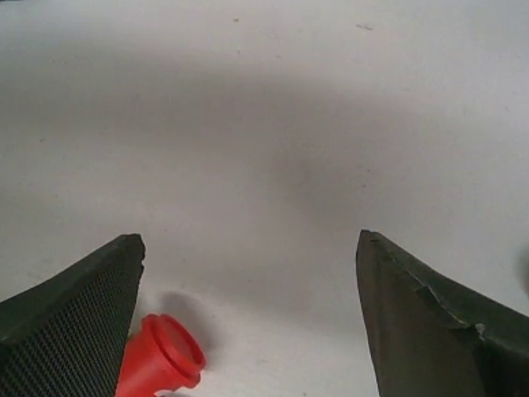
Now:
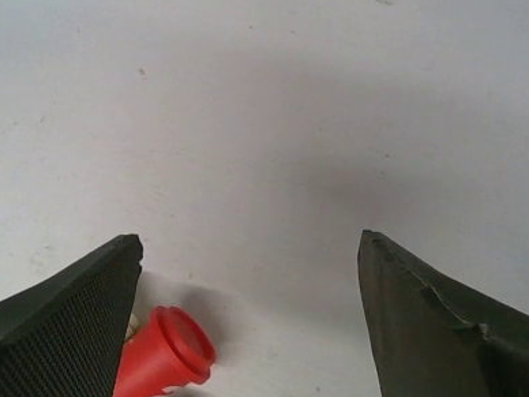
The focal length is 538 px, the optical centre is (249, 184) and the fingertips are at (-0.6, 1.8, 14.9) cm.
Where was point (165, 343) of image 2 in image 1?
[157, 349]
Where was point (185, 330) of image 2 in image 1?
[176, 337]
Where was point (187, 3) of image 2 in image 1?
[179, 30]
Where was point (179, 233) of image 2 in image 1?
[172, 246]
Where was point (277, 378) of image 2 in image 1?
[265, 384]
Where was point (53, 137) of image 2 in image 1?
[52, 156]
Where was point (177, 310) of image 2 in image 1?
[169, 318]
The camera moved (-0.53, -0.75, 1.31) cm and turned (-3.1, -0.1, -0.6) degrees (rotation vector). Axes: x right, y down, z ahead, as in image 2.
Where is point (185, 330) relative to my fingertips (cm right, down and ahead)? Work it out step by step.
In image 1: (176, 337)
Lens distortion: small
Without the rotation = (176, 337) rotated by (3.1, 0.1, 0.6) degrees = (177, 305)
Shift in y = 305 - 330 = -25 px
Pixels from centre = 305 - 184 = 121 px
Depth = (focal length × move down - pixels from centre × move ahead) / shift = (538 × (-0.75) - 121 × 1.31) / (-25) = (-403.5 - 158.51) / (-25) = -562.01 / (-25) = 22.5 cm
Right of the camera = (x - centre x) × depth / focal length = (185 - 249) × 22.5 / 538 = -2.7 cm
Down from the camera = (y - centre y) × depth / focal length = (330 - 184) × 22.5 / 538 = 6.1 cm
Offset = (right, down, depth) - fingertips = (-2.7, 6.1, 22.5) - (-0.6, 1.8, 14.9) = (-2.1, 4.3, 7.6) cm
Between the fingers? no
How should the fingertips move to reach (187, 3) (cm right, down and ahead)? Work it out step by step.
In image 1: (179, 30)
Lens distortion: small
Without the rotation = (179, 30) rotated by (3.1, 0.1, 0.6) degrees = (181, -3)
Shift in x = 181 - 187 = -6 px, too small to triangulate
Depth ≈ 29.1 cm
Right of the camera = (x - centre x) × depth / focal length = (187 - 249) × 29.1 / 538 = -3.4 cm
Down from the camera = (y - centre y) × depth / focal length = (3 - 184) × 29.1 / 538 = -9.8 cm
Offset = (right, down, depth) - fingertips = (-3.4, -9.8, 29.1) - (-0.6, 1.8, 14.9) = (-2.8, -11.6, 14.2) cm
Between the fingers? no
